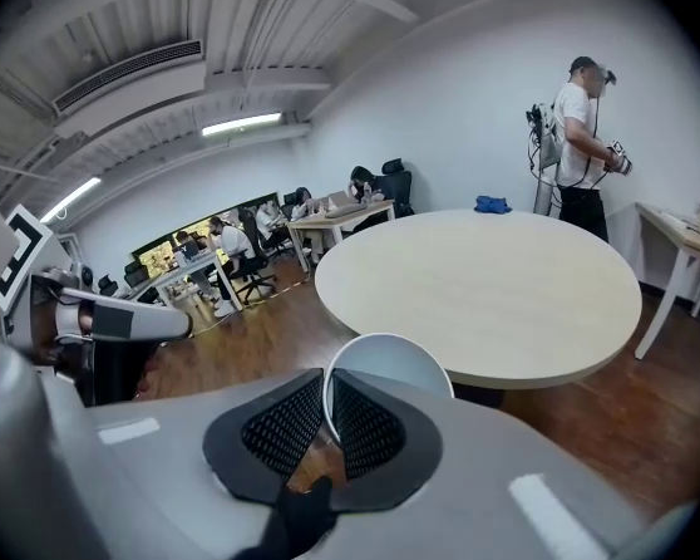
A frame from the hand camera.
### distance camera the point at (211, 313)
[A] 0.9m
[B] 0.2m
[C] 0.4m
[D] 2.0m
D

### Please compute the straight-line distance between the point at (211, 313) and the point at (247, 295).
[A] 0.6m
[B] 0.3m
A

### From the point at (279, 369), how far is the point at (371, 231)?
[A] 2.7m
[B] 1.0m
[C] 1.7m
B

